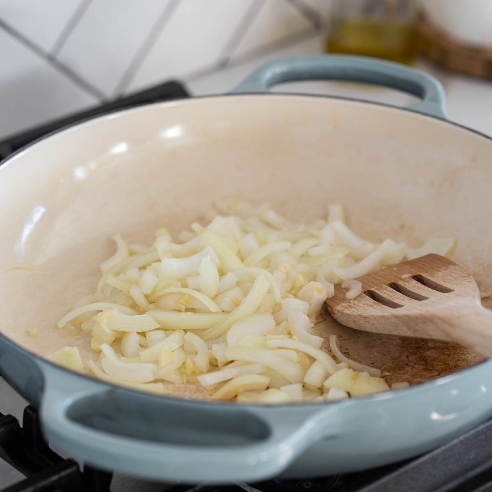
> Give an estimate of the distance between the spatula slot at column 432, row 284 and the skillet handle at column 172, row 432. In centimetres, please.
roughly 18.4 centimetres
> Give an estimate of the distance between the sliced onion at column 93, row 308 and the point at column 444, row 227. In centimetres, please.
roughly 22.0 centimetres
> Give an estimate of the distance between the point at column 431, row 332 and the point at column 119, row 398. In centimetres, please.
roughly 16.8 centimetres
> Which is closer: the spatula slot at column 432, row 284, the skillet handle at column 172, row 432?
The skillet handle is closest.
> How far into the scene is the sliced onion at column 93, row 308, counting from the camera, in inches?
Somewhere near 21.4 inches.
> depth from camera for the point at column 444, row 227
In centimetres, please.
Approximately 60.3 centimetres.
